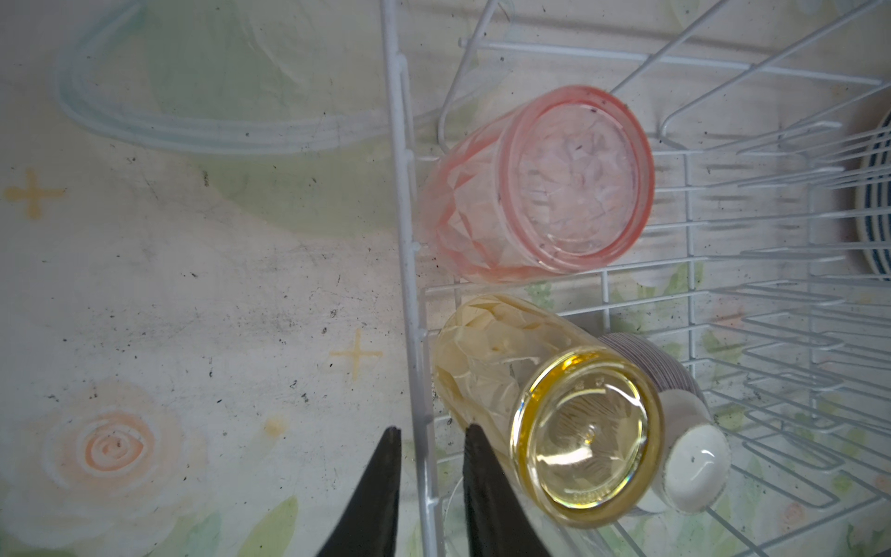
If a curtain were drawn across the photo starting from the left edge, would the dish rack at column 744, row 281 be hidden before the centre is?
A: no
B: yes
A: no
If this photo were rotated 180 degrees, which side would the dish rack at column 744, row 281 be on, left or right?
A: left
B: right
A: left
